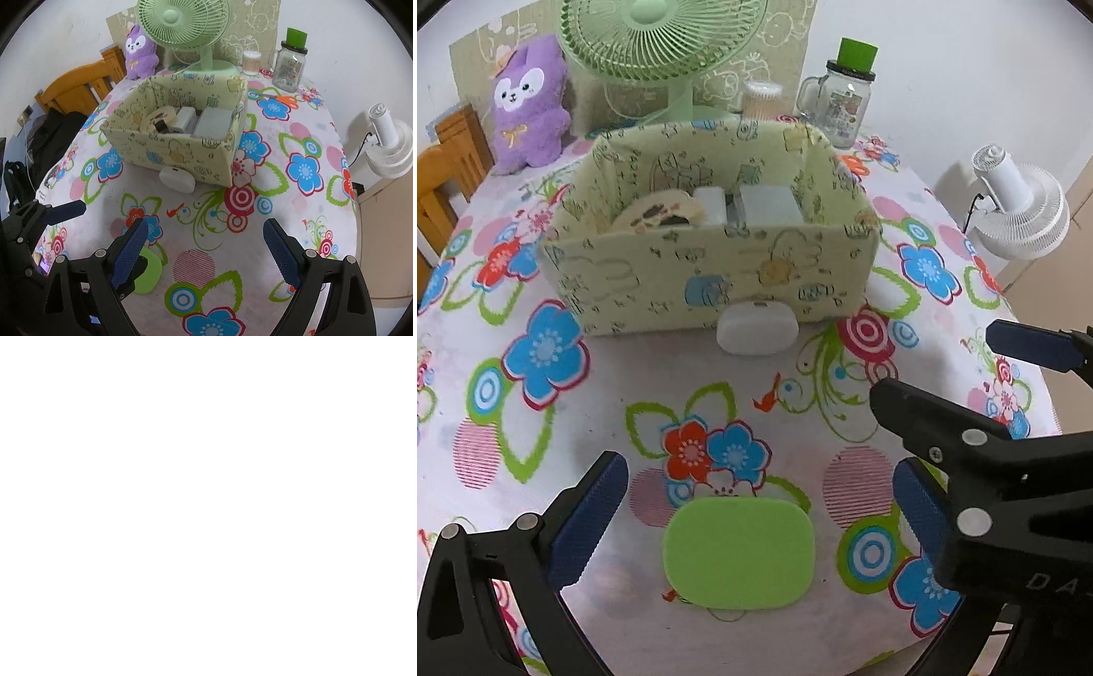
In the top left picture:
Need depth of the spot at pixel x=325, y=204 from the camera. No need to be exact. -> The camera is 21 cm from the spot at pixel x=325, y=204.
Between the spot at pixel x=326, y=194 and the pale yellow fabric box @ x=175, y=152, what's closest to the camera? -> I'd say the pale yellow fabric box @ x=175, y=152.
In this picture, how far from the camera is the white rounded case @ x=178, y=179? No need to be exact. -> The depth is 21 cm.
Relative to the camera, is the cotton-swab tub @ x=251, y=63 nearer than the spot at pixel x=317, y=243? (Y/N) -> N
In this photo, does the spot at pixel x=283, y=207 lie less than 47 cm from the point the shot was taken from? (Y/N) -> Y
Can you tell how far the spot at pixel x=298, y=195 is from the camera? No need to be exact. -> Around 22 cm.
